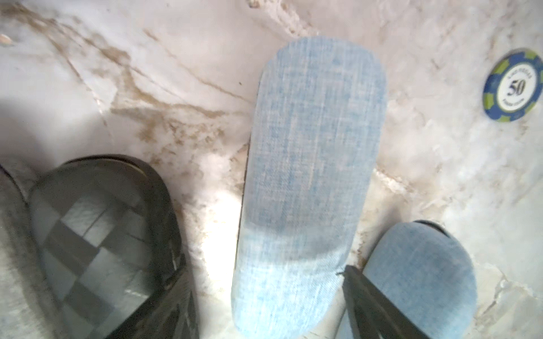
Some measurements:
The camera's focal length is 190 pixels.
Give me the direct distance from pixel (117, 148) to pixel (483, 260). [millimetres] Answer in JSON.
{"value_mm": 284}
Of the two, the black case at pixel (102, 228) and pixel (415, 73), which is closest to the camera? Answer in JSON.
{"value": "black case at pixel (102, 228)"}
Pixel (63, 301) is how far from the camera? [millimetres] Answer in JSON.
{"value_mm": 89}
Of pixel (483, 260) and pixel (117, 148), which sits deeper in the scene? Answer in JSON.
{"value": "pixel (483, 260)"}
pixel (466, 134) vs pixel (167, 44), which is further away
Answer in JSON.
{"value": "pixel (466, 134)"}
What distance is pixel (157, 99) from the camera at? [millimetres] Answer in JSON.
{"value_mm": 105}
